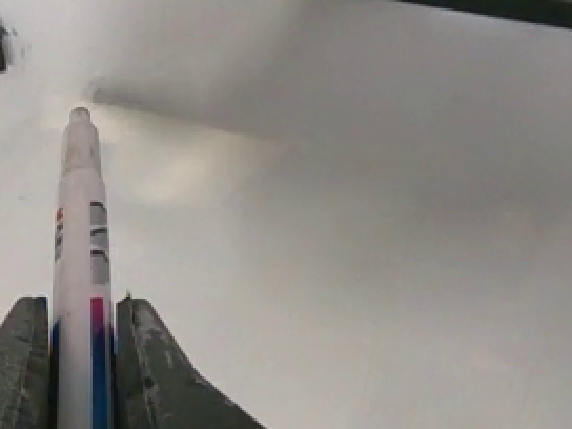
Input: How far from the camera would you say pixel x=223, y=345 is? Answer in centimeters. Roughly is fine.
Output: 25 centimeters.
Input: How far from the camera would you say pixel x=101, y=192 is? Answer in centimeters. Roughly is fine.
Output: 16 centimeters.
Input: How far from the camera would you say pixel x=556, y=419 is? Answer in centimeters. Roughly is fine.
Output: 25 centimeters.
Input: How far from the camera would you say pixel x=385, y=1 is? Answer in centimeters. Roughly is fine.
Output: 21 centimeters.
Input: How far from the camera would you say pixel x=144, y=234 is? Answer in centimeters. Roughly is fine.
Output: 23 centimeters.
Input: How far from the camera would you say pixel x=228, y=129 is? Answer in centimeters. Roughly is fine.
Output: 22 centimeters.
